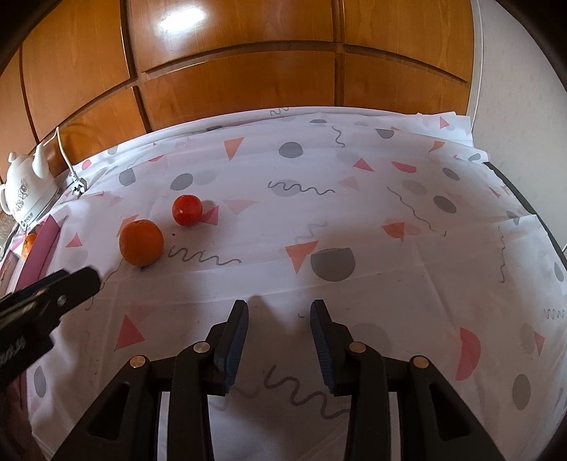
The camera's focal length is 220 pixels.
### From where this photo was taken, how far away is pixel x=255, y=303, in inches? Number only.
5.2

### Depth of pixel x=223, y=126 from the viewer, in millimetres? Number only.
345

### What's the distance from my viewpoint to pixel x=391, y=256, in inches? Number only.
5.8

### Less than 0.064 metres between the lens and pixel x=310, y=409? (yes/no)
No

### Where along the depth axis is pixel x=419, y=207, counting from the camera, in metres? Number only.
0.184

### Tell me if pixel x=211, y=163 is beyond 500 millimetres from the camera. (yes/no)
No

